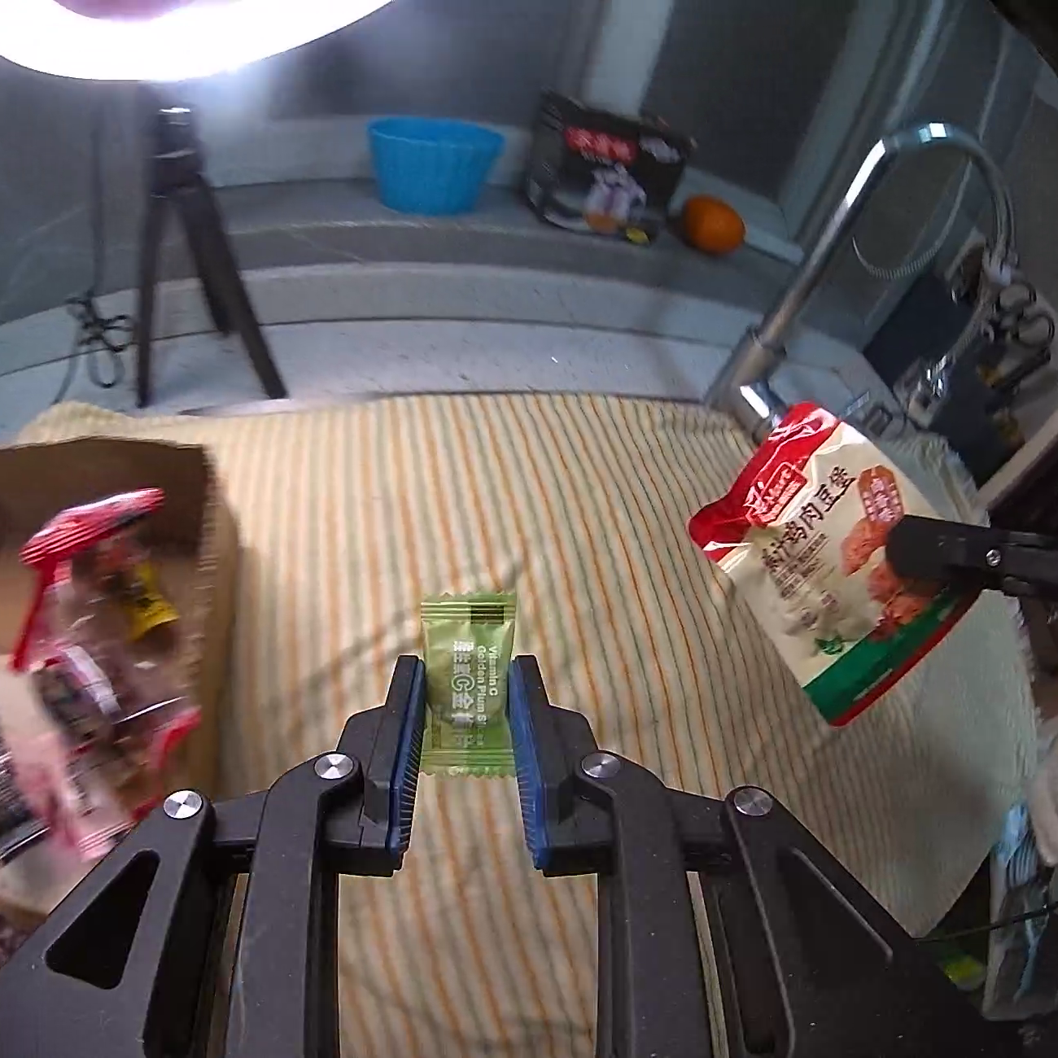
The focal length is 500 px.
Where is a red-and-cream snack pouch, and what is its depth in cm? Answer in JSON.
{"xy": [823, 562], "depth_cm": 13.5}
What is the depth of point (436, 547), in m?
0.238
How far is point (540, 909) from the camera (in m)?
0.161
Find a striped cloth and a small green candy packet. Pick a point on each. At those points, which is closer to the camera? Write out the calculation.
Striped cloth: pixel (599, 587), depth ≈ 24.0 cm
Small green candy packet: pixel (466, 682), depth ≈ 12.3 cm
Comparison: 12.3 < 24.0
Answer: small green candy packet
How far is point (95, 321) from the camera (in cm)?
22.5
